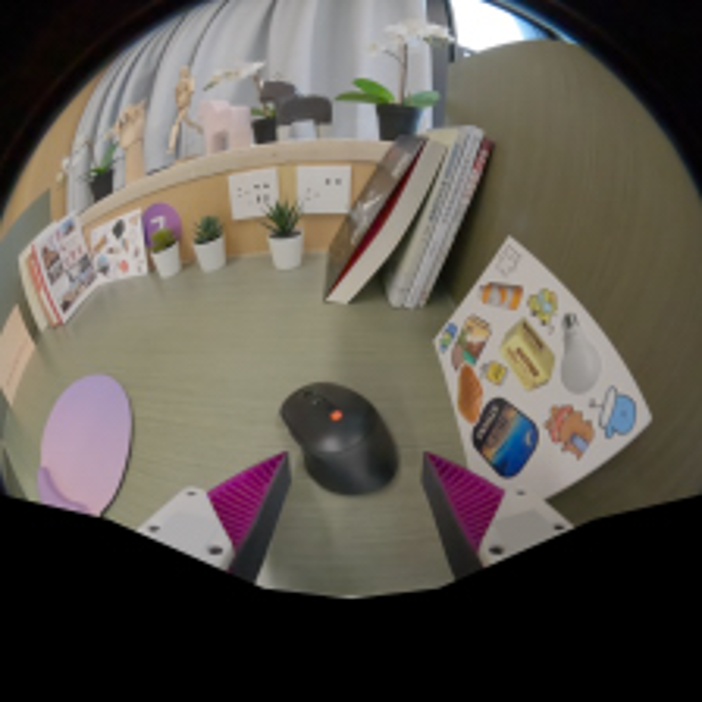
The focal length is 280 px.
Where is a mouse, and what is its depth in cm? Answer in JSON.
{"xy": [346, 446], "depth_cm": 18.3}
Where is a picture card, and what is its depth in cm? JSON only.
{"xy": [540, 393], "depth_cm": 15.8}
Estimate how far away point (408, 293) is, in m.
0.345
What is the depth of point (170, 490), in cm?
17.2
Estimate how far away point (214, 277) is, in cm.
42.2
